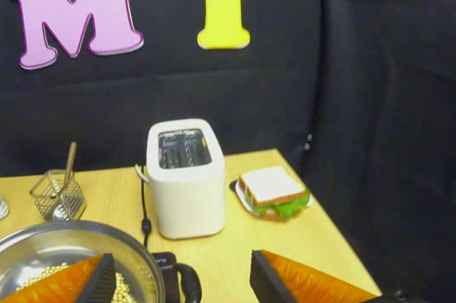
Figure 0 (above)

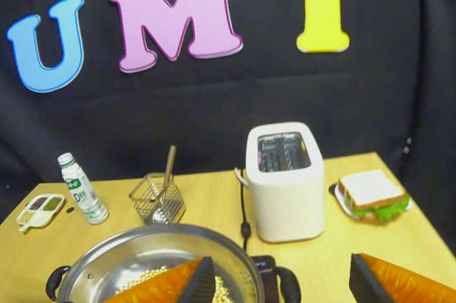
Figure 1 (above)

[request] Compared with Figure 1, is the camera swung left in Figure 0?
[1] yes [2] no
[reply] [2]
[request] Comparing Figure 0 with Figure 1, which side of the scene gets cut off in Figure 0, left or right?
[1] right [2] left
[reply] [2]
